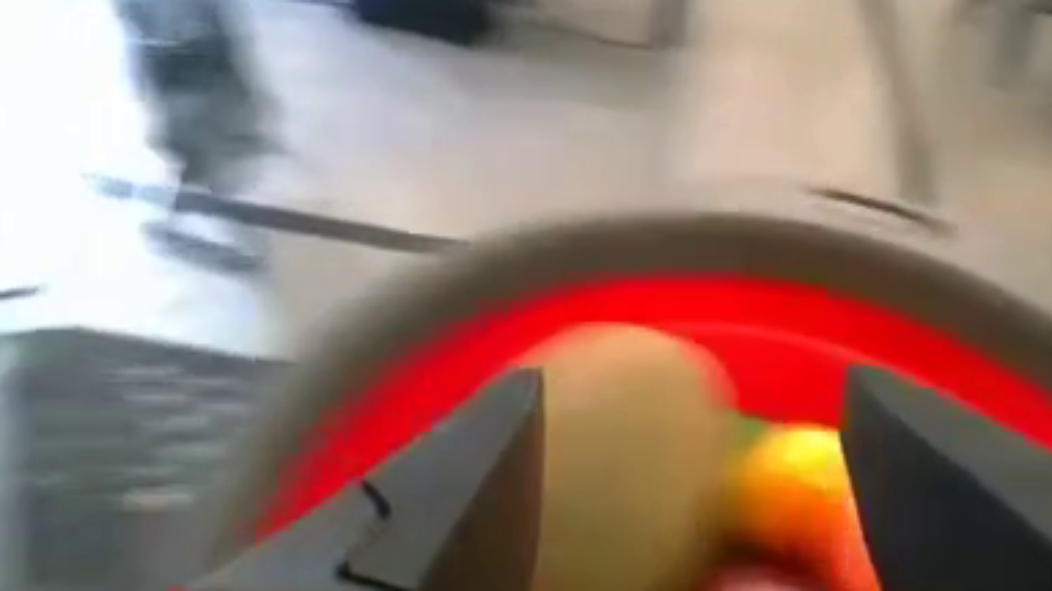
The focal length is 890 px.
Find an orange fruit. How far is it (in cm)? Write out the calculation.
Location: (792, 479)
Opposite edges: (785, 555), (796, 426)
Apparent size = sqrt((796 - 785)^2 + (555 - 426)^2) = 129 px
Actual size ≈ 2.7 cm
Depth = focal length * actual size / apparent size = 890 * 2.7 / 129 = 18.6 cm
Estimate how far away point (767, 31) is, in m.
3.40
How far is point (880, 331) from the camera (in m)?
0.22
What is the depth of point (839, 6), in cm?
371.8
